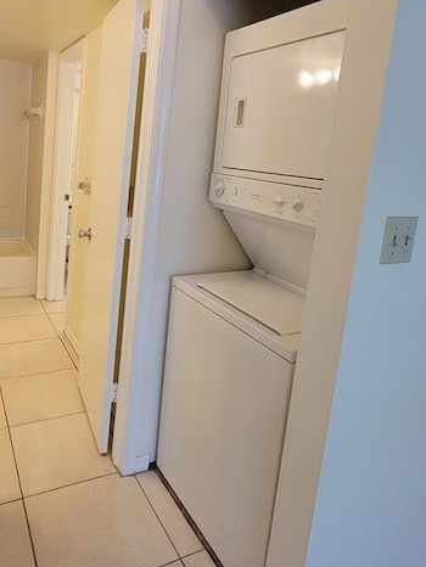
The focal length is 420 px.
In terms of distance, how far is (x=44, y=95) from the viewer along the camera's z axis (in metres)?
3.29

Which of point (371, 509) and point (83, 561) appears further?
point (83, 561)

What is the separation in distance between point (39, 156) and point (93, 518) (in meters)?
2.98

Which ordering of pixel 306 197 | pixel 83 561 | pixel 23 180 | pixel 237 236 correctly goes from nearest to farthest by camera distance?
1. pixel 306 197
2. pixel 83 561
3. pixel 237 236
4. pixel 23 180

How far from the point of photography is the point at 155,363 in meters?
1.88

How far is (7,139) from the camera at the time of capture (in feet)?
13.2

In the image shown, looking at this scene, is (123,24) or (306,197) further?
(123,24)

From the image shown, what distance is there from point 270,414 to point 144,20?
5.28 feet

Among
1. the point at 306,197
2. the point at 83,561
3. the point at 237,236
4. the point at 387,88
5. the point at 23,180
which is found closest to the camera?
the point at 387,88

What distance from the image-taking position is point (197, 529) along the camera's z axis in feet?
5.82

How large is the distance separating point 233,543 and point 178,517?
33 cm

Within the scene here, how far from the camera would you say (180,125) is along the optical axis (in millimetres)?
1599

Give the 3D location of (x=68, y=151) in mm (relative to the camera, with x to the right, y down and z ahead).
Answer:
(-1237, -1138, 3317)

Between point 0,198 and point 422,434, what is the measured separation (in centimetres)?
427

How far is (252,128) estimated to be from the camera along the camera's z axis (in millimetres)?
1480

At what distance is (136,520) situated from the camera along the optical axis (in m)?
1.77

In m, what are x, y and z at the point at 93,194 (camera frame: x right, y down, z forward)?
(-0.63, -0.48, 2.07)

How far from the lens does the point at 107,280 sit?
188cm

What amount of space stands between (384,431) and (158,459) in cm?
111

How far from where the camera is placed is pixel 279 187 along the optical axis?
139cm

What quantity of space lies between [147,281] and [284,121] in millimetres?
819

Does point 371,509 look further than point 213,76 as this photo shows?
No

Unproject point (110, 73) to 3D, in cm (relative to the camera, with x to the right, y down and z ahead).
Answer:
(-48, -99, 179)
